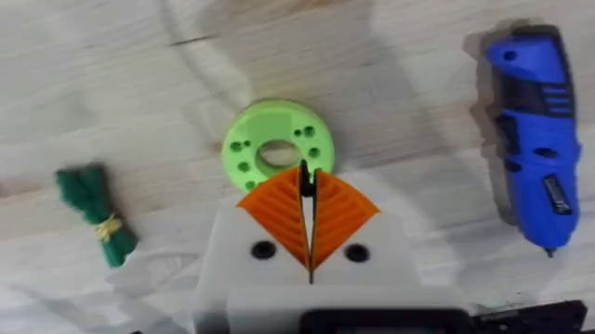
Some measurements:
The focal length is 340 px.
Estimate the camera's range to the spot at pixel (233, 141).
10.2 in

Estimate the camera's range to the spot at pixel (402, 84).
10.3 in

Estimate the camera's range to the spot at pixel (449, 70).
10.1 in

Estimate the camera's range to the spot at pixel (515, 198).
11.5 in

